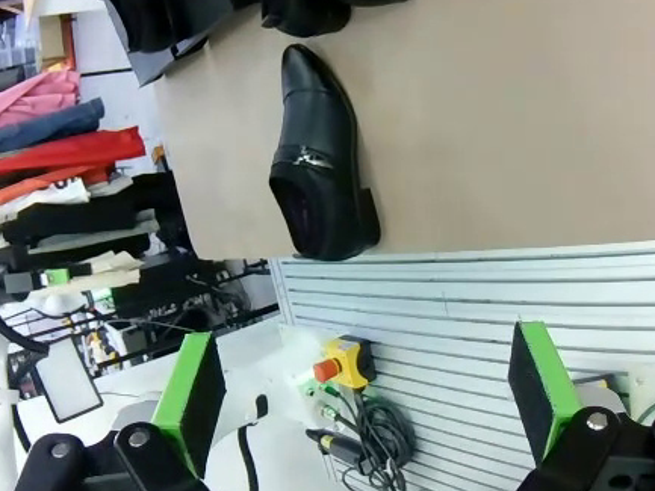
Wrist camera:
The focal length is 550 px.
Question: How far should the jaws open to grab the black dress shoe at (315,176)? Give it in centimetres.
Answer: 10.3 centimetres

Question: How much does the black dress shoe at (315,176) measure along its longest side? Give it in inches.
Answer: 10.5 inches

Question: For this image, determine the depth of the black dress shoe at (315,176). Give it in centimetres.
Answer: 62.5 centimetres

